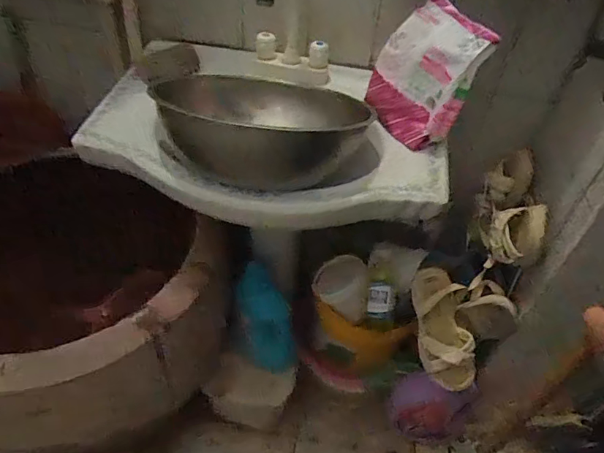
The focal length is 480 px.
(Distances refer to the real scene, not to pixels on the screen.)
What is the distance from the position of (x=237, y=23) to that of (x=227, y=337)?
0.686 meters

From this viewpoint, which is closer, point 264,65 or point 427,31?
point 427,31

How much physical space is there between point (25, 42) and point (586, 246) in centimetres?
113.9

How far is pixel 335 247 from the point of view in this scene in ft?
3.648

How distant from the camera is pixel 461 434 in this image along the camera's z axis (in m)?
1.131

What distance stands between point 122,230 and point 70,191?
0.164 metres

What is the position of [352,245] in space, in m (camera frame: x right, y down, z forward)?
(0.123, 0.046, 1.133)

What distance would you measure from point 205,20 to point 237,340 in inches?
28.30

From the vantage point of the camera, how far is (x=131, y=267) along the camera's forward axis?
1.263m

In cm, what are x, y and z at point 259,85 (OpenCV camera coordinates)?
(-7.7, -25.7, 87.0)

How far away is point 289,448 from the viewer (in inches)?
45.33

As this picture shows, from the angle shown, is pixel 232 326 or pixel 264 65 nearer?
pixel 264 65

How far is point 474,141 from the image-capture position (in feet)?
3.070

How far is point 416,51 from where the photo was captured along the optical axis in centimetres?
75.3

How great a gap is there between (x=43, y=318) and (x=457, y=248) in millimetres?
999

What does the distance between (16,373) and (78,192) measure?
50.3cm

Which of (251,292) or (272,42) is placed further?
(251,292)

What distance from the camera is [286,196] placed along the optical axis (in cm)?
68.6

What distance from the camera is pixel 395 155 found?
2.514ft

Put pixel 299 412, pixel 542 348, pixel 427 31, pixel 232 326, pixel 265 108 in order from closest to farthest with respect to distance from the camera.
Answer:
pixel 427 31 → pixel 265 108 → pixel 542 348 → pixel 232 326 → pixel 299 412

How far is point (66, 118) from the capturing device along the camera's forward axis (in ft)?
4.056

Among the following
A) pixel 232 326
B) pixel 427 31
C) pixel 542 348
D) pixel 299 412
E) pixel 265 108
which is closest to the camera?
pixel 427 31

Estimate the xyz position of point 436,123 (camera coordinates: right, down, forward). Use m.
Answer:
(0.216, -0.165, 0.752)
